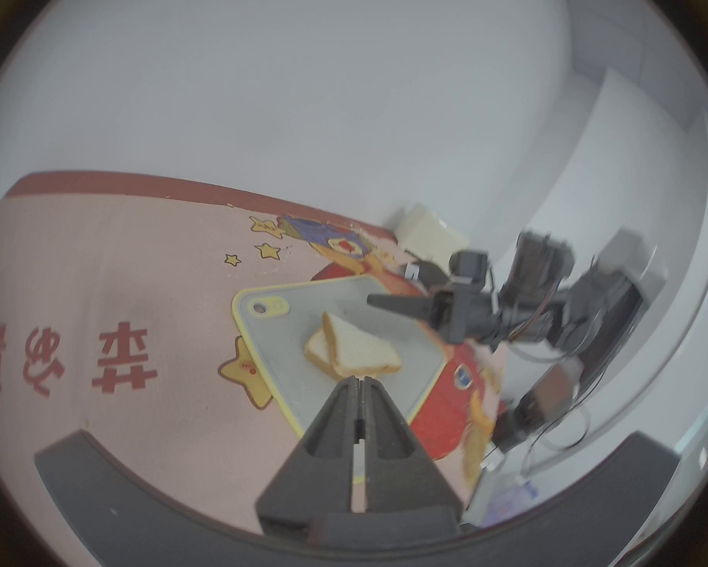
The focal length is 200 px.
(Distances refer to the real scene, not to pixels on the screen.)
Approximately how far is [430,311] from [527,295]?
0.106 metres

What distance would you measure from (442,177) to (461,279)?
2.398ft

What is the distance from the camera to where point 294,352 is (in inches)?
6.91

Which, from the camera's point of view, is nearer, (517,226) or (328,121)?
(328,121)

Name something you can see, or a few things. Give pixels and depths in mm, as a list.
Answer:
- bread (354, 351): 184 mm

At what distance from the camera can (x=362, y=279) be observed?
34.7 cm

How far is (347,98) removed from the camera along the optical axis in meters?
0.343

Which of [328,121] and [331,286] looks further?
[328,121]

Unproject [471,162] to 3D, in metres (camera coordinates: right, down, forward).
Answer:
(0.553, -0.566, 0.778)

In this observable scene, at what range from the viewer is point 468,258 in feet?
0.648

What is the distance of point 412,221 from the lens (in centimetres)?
64.2

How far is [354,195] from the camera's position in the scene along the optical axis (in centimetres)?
56.3

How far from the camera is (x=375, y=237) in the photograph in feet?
1.971

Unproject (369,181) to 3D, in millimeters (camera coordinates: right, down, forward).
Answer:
(44, -301, 557)

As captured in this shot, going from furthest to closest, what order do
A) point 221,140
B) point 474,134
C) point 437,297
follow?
point 474,134 → point 221,140 → point 437,297

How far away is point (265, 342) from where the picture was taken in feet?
0.542

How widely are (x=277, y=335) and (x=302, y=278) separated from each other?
0.106 meters

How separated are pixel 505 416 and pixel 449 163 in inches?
33.63
